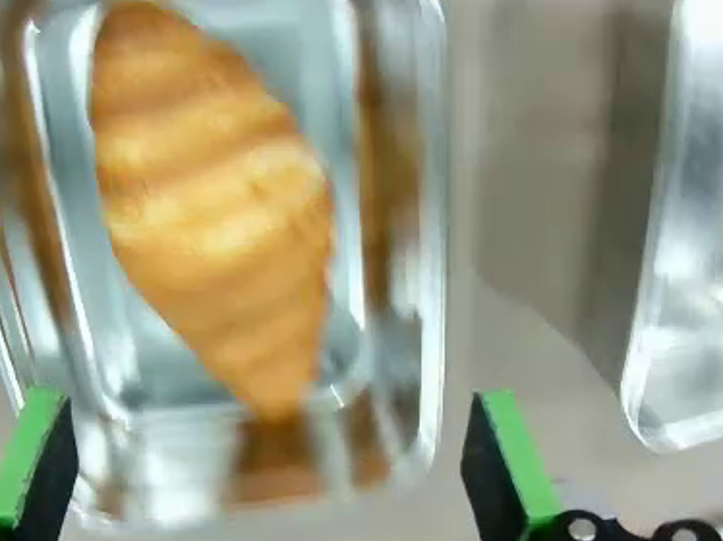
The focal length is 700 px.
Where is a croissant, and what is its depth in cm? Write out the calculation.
Pixel: (213, 217)
Endpoints: (105, 220), (330, 200)
Size in pixels = √((330 - 105)² + (220 - 200)²) = 226 px
Real size ≈ 6.6 cm
Distance from the camera = focal length · real size / size in pixels = 700 · 6.6 / 226 = 20.4 cm
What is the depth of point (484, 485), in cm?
11.5
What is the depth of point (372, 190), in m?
0.230
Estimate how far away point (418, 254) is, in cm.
19.7
